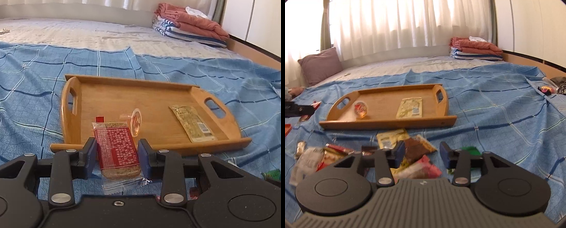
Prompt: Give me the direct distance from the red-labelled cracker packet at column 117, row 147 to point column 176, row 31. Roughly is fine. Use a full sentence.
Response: As the crow flies, the red-labelled cracker packet at column 117, row 147 to point column 176, row 31 is 1308 mm.

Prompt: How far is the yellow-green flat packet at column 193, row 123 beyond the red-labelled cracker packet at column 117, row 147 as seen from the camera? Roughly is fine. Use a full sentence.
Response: The camera's distance to the yellow-green flat packet at column 193, row 123 is greater than its distance to the red-labelled cracker packet at column 117, row 147 by 232 mm.

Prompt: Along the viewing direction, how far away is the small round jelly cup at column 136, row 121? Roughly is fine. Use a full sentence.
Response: The photo places the small round jelly cup at column 136, row 121 at a depth of 321 mm.

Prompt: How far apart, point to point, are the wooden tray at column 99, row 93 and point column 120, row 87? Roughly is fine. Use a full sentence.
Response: From the wooden tray at column 99, row 93 to point column 120, row 87 it is 66 mm.

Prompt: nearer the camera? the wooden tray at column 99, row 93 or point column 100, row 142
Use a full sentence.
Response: Weighing the wooden tray at column 99, row 93 against point column 100, row 142 for camera distance, the nearer is point column 100, row 142.

